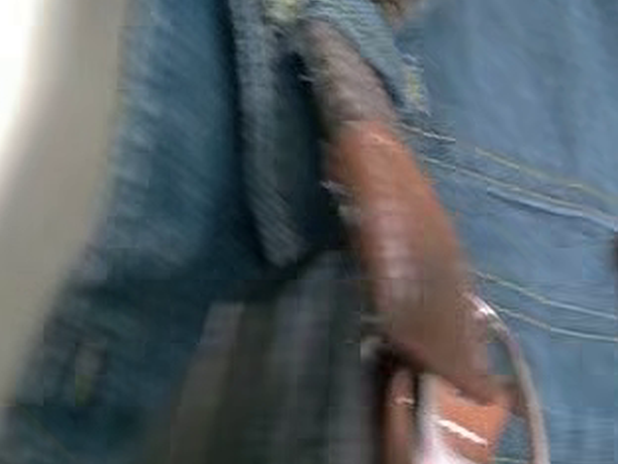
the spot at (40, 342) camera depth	10.0 centimeters
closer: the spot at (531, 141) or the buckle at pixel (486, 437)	The buckle at pixel (486, 437)
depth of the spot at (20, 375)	9.9 centimeters
